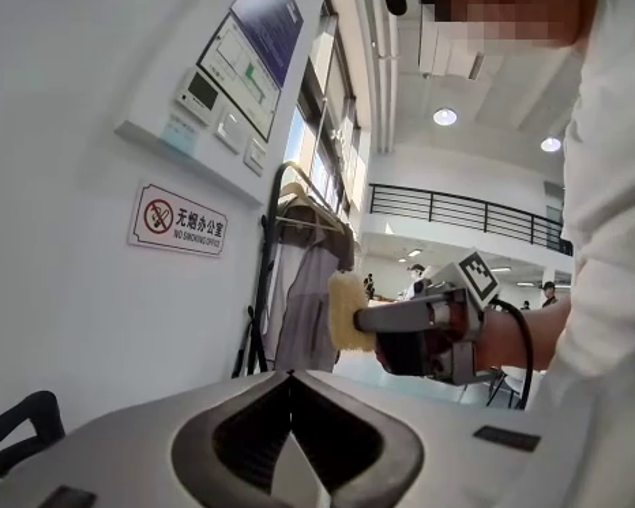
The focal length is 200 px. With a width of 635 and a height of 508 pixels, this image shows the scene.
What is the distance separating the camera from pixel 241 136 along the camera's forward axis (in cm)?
44.6

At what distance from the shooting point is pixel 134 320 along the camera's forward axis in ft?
0.907

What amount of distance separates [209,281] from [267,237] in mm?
240

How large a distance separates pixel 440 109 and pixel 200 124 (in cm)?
543.2

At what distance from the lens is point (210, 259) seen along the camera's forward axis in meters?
0.472

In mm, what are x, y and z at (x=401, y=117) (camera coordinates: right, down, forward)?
(2231, -3516, 4731)

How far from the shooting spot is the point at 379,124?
4.416m

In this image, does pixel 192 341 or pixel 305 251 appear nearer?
pixel 192 341

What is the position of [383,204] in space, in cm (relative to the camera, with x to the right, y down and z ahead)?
(166.3, -123.1, 507.1)

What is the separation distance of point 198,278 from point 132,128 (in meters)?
0.341

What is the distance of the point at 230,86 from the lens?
1.223ft

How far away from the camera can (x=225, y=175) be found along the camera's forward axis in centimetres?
42.0

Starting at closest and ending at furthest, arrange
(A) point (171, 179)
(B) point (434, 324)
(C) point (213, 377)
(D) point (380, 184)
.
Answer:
(B) point (434, 324)
(A) point (171, 179)
(C) point (213, 377)
(D) point (380, 184)

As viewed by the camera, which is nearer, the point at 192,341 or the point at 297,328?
the point at 192,341

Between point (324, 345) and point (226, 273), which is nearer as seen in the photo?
point (226, 273)

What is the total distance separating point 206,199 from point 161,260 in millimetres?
180

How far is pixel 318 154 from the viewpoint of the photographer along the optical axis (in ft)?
6.973

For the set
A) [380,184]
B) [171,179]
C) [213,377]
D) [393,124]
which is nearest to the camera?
[171,179]

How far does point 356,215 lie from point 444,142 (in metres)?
3.460

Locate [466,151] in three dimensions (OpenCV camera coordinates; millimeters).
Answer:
(4006, -2724, 4685)

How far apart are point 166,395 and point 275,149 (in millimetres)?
772

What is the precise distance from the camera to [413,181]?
4.952m

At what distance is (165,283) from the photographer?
347 millimetres
